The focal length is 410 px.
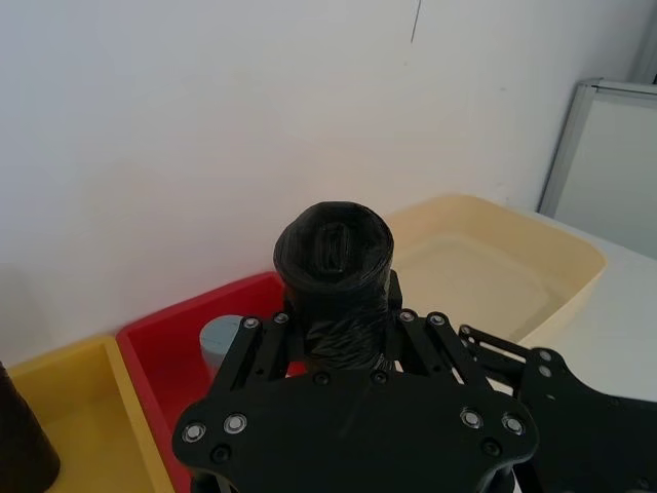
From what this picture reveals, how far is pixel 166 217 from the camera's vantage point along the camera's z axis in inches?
14.76

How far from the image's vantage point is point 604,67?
0.753m

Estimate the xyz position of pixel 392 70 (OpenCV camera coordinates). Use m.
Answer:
(0.074, -0.202, 0.460)

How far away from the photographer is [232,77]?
1.169 ft

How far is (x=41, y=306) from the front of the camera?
0.342 m

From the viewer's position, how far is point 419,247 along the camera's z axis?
2.175 feet

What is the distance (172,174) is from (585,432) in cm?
34.7

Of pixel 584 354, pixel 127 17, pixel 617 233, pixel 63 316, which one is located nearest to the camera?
pixel 127 17

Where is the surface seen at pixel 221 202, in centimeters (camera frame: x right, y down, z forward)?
(-10.7, -4.5, 40.7)

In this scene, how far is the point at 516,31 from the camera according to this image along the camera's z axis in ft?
1.823

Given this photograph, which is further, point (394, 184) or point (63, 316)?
point (394, 184)

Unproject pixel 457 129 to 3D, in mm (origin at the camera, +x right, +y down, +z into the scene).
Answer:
(187, -169, 581)

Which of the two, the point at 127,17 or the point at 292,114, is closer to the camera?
the point at 127,17

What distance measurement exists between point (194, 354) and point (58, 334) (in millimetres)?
137

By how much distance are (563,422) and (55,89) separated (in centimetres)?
36.9

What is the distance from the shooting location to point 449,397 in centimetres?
10.9

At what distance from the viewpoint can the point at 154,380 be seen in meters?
0.423

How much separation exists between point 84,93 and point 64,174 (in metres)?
0.063

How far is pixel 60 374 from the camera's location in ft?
1.213

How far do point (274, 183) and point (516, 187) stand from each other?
532 millimetres

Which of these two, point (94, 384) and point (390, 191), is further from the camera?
point (390, 191)

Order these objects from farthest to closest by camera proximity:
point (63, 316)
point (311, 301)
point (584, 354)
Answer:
point (584, 354) → point (63, 316) → point (311, 301)

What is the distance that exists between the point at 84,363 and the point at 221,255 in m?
0.163
